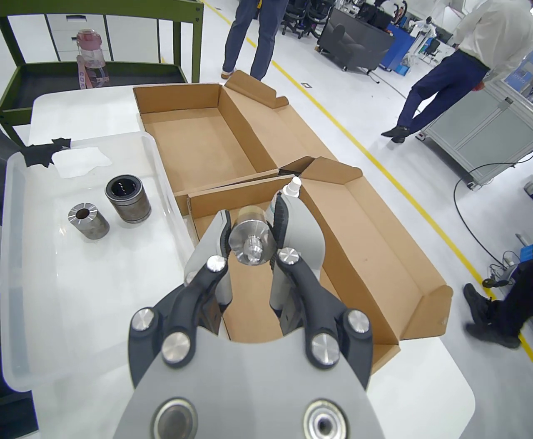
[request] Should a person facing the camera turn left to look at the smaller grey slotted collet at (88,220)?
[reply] no
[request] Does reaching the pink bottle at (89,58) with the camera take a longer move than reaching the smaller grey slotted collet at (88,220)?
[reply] yes
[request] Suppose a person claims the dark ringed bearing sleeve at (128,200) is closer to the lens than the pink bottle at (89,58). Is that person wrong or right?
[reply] right
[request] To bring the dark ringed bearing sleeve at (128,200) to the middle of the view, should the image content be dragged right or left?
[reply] right
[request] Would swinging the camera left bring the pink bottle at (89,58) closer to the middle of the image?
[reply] yes
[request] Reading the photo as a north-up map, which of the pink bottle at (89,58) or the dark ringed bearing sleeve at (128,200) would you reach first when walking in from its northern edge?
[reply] the pink bottle
